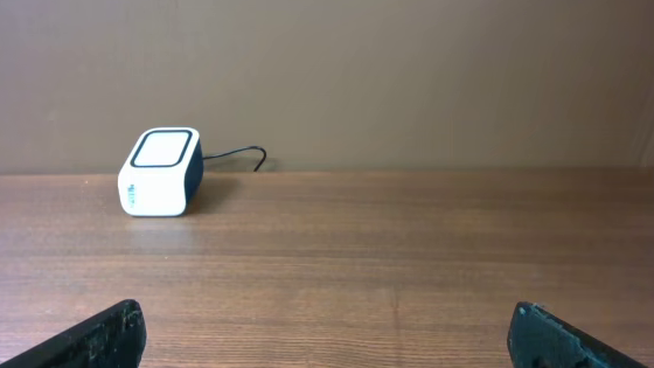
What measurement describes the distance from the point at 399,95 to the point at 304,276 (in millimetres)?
333

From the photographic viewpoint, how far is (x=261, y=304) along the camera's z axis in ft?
1.16

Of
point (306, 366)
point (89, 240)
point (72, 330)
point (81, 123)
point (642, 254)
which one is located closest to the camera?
point (72, 330)

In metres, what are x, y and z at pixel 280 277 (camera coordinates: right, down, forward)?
(-0.047, 0.095, 0.388)

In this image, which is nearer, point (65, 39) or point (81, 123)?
point (65, 39)

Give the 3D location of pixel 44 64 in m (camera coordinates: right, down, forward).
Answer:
(-0.436, -0.184, 0.579)

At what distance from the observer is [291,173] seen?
0.62 meters

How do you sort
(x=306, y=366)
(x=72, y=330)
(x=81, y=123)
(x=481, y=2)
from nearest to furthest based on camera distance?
(x=72, y=330) → (x=306, y=366) → (x=481, y=2) → (x=81, y=123)

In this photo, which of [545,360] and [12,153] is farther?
[12,153]

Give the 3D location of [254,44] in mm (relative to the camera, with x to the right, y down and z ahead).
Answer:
(-108, -207, 560)

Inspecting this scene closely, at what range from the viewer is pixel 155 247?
44.3 centimetres

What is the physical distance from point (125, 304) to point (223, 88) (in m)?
0.54

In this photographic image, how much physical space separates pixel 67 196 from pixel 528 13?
0.73 m

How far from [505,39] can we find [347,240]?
0.38m

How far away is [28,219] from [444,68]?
2.044 ft

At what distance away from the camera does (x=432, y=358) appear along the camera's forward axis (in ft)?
0.97

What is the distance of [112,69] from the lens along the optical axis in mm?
580

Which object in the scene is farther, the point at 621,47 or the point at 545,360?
the point at 621,47

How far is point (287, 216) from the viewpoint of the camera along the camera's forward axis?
19.60 inches

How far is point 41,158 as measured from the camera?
2.123ft

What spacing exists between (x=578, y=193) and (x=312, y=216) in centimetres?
38.4

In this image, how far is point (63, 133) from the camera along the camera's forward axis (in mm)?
626

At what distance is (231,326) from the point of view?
0.33 meters
